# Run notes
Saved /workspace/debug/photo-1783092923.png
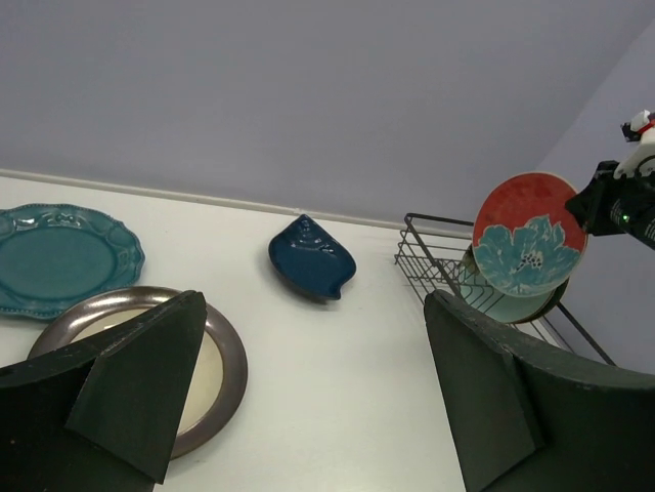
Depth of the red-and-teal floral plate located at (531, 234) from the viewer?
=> The depth is 61.9 cm.
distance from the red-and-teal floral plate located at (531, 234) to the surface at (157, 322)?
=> About 62.6 cm.
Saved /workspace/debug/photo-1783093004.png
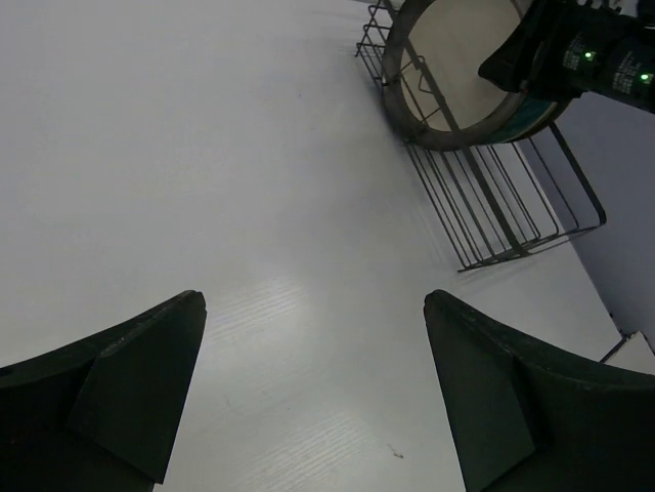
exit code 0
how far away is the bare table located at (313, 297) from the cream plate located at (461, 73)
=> roughly 33.6 cm
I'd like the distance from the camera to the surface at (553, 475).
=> About 7.1 cm from the camera.
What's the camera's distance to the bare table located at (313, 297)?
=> Its depth is about 41.0 cm.
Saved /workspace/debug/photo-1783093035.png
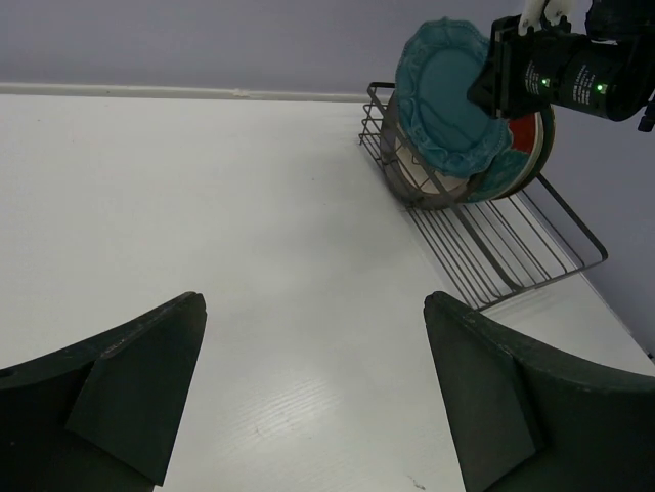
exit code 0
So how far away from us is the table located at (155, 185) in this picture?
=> Its depth is about 50.9 cm.
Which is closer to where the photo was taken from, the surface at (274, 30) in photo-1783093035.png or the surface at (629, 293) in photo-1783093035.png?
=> The surface at (274, 30) in photo-1783093035.png is closer to the camera.
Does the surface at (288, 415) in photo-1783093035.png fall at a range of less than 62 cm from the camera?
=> Yes.
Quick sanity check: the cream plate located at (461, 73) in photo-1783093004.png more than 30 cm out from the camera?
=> Yes.
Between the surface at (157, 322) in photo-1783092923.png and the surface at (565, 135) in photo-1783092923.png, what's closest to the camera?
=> The surface at (157, 322) in photo-1783092923.png is closer to the camera.
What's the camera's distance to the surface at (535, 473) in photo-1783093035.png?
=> Maybe 7.5 cm.
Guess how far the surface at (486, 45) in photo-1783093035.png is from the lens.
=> Estimated at 47.8 cm.
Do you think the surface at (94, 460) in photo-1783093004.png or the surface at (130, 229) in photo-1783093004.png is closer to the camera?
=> The surface at (94, 460) in photo-1783093004.png is the nearer one.
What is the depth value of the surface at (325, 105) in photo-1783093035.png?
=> 76.0 cm, roughly.
